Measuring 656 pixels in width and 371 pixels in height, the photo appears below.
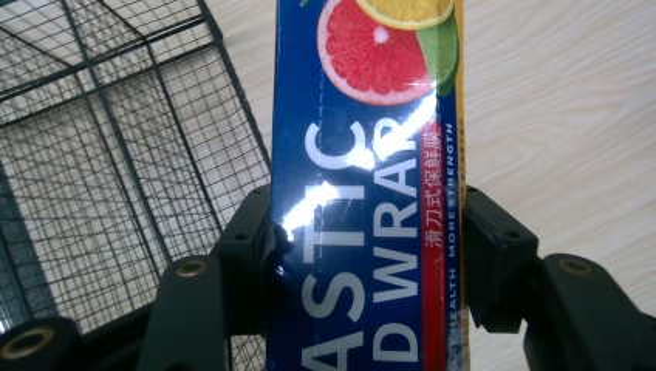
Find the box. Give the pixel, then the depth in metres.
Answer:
(364, 192), 0.080 metres

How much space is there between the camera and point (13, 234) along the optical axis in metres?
0.33

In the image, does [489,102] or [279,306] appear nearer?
[279,306]

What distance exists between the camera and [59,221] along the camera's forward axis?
33.1cm

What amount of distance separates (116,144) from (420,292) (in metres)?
0.35

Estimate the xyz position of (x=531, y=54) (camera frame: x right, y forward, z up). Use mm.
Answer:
(216, 355, 140)

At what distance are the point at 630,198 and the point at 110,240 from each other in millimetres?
529

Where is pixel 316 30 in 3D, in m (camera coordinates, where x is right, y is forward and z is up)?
(-0.003, 0.086, 0.040)

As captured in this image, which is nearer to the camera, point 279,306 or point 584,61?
point 279,306

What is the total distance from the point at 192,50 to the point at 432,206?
0.34 m

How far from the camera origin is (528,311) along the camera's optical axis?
7.2cm

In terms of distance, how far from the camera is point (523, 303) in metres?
0.07

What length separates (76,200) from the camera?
0.33m

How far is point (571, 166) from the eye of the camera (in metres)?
0.35

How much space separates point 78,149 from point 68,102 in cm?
4.9

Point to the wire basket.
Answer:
(99,155)

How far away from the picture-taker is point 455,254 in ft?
0.25

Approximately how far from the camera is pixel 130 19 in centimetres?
34.1

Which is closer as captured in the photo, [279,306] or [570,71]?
[279,306]
